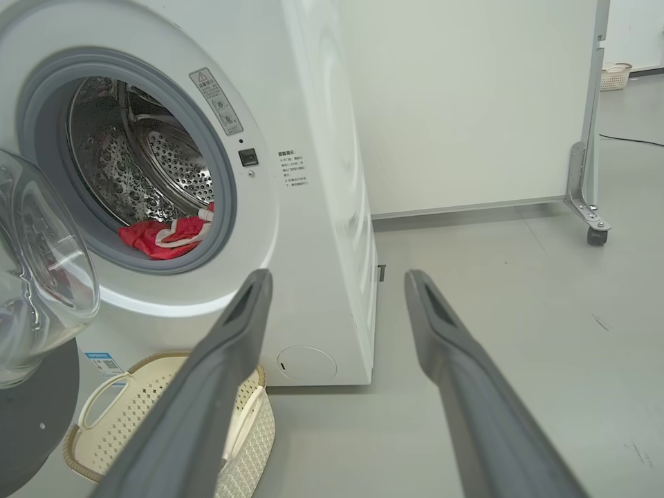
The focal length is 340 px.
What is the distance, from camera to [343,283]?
48.1cm

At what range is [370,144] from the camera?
926 mm

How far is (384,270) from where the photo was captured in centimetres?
89.7

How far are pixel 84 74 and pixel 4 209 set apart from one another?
0.197m

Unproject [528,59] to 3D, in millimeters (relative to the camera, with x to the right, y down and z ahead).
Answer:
(447, -431, 799)

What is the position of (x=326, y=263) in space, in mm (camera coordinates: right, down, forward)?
(-9, 20, 469)

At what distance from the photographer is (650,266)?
0.683 meters

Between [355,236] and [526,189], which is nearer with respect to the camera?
[355,236]

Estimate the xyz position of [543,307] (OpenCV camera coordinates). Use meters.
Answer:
(0.412, 0.114, 0.660)

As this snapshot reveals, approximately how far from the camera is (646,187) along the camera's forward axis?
968 millimetres

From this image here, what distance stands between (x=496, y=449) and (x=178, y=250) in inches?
21.72

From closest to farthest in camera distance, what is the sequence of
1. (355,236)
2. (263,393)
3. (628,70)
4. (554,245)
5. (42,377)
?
(42,377), (263,393), (355,236), (554,245), (628,70)

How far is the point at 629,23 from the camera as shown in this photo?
76.02 inches

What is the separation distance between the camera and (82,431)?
465mm

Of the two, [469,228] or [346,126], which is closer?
[346,126]

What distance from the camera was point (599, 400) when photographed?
1.535 feet

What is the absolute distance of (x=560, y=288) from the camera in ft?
2.280

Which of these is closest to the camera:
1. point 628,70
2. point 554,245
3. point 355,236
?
point 355,236

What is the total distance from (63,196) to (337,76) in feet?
1.562

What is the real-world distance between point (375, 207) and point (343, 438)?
25.65 inches

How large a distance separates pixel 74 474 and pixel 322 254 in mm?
601

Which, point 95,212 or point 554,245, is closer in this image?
point 95,212

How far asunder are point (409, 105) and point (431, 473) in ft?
2.602
